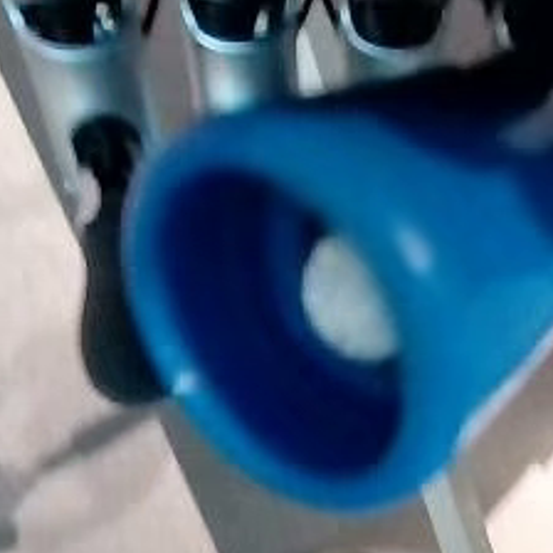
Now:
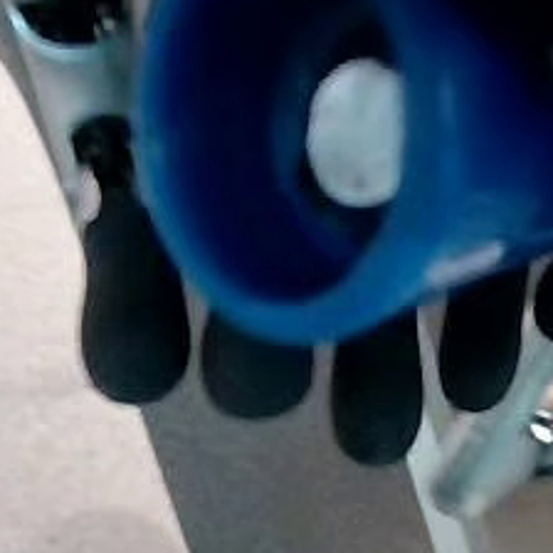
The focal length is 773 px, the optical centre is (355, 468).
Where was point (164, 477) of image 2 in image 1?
hidden
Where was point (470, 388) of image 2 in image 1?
moved
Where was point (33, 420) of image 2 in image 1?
out of view
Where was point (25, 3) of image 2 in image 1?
on the gripper
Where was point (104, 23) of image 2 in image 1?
on the gripper
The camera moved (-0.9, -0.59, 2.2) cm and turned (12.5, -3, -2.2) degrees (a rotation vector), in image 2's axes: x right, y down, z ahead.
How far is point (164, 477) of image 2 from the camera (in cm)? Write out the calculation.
Same point in image 1: hidden, so can't triangulate
Depth: about 58.6 cm
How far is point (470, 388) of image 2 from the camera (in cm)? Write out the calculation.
Same point in image 1: it moved, so can't triangulate
Depth: about 13.8 cm
